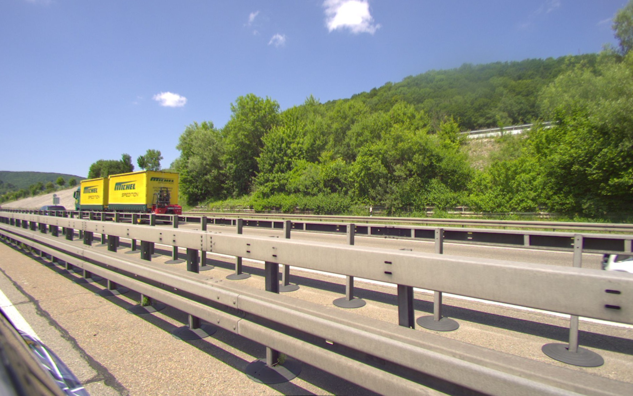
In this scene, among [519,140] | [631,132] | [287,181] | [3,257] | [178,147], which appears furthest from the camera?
[178,147]

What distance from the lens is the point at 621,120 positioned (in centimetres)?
1534

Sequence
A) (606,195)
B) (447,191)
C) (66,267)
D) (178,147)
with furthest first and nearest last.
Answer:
(178,147) > (447,191) > (606,195) > (66,267)

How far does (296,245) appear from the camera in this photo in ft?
40.2

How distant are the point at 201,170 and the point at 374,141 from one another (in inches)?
853

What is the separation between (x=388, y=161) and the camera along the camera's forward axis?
24.2 meters

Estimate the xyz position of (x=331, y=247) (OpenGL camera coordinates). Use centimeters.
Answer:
(69, -173, -1143)

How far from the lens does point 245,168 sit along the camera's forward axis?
124 feet

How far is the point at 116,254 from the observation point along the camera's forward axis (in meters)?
9.74

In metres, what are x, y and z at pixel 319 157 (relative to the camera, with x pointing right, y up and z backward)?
(0.84, 3.89, -33.34)

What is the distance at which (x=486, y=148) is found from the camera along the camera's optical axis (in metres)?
30.7

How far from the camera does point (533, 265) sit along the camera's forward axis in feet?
25.9

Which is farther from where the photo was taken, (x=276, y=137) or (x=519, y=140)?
(x=276, y=137)

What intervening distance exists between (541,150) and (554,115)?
4.39 metres

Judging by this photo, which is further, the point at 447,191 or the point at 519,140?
the point at 519,140

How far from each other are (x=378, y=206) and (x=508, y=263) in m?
16.7

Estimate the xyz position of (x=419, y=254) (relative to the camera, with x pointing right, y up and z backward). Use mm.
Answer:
(3221, -1665, -9799)

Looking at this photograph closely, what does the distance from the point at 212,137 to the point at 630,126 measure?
3629cm

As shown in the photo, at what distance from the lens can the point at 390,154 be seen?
947 inches

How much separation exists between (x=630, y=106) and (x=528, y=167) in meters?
5.22

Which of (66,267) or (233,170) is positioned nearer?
(66,267)

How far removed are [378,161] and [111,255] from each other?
19548 mm

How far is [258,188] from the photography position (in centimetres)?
3431
